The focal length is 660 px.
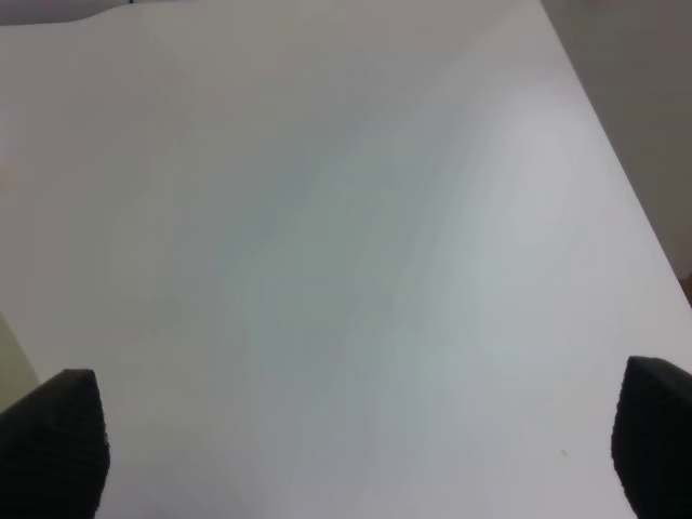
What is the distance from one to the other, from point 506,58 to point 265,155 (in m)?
0.230

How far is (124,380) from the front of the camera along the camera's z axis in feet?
1.135

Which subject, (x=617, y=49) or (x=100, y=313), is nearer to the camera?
(x=100, y=313)

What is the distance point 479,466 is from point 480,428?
0.79 inches

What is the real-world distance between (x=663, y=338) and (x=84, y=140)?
39.2 centimetres

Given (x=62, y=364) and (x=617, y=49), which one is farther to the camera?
(x=617, y=49)

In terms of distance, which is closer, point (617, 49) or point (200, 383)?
point (200, 383)

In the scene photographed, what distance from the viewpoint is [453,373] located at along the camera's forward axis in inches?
14.15

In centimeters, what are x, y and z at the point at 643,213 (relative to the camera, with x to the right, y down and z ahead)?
(19.8, -3.1, 44.6)

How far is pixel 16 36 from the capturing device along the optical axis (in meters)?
0.531

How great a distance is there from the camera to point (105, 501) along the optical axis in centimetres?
30.6

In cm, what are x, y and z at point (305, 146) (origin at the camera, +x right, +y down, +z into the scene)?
(-3.1, -8.1, 46.9)

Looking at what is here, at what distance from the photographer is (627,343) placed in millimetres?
378

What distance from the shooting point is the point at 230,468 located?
1.048ft

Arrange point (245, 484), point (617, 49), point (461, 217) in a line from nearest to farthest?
point (245, 484) → point (461, 217) → point (617, 49)

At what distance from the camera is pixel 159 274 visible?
390mm

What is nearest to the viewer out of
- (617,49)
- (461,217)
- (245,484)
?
(245,484)

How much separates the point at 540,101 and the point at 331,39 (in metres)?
0.179

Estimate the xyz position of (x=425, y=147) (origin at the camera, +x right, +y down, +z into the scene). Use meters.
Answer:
(0.055, -0.081, 0.476)

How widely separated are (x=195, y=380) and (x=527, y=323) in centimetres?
18.9

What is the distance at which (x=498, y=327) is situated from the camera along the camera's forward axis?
0.380 m

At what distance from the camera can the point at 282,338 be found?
367 mm

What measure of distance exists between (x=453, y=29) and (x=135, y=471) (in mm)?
441
